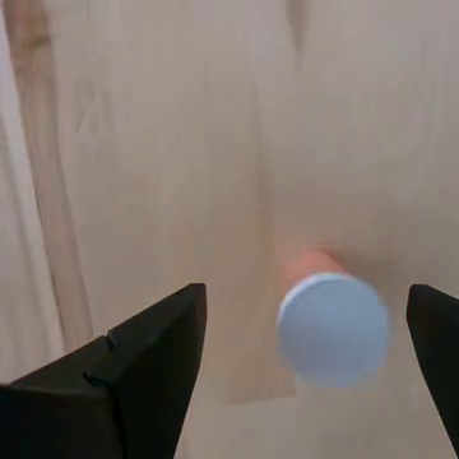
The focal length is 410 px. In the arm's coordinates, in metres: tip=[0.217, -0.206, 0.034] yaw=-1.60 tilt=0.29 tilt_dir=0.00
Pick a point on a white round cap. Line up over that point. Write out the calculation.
White round cap: pixel (333, 328)
Spot straight below the gripper: (316, 304)
Error right in the picture ≈ 0.003 m
Error up in the picture ≈ -0.003 m
Picture right, in the arm's axes = (cos(yaw), sin(yaw)) = (cos(-1.60), sin(-1.60)) = (-0.029, -1.000)
Picture up, in the arm's axes = (-sin(yaw), cos(yaw)) = (1.000, -0.029)
Move = error right × picture right + error up × picture up = 0.003 × (-0.029, -1.000) + (-0.003) × (1.000, -0.029) = (-0.003, -0.003) m
Goal = tip + move = (0.217, -0.206) + (-0.003, -0.003) = (0.214, -0.209) m
Distance to move = √((-0.003)² + (-0.003)²) = 0.004 m
Lined up to begin with (within 0.02 m)? 0.004 < 0.02, so yes
